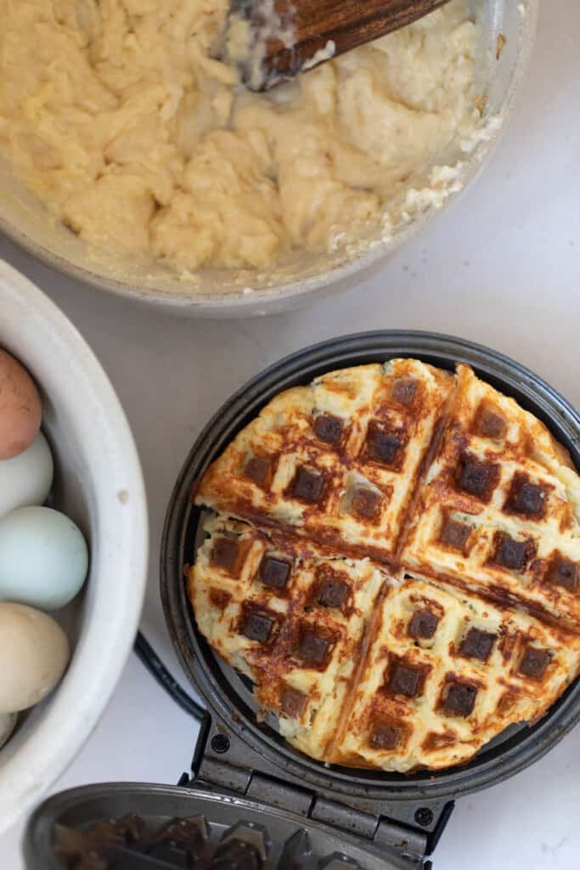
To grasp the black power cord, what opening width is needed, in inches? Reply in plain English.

The real width of the black power cord is roughly 0.3 inches.

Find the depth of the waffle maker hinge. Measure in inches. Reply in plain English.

The camera is separated from the waffle maker hinge by 25.9 inches.

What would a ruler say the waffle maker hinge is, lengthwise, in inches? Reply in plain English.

A ruler laid along the waffle maker hinge would read about 4.2 inches.

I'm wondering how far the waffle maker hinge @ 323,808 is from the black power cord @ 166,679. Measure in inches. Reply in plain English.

The distance separating the black power cord @ 166,679 and the waffle maker hinge @ 323,808 is roughly 4.0 inches.

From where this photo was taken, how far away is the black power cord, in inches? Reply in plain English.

The scene depth at the black power cord is 28.2 inches.

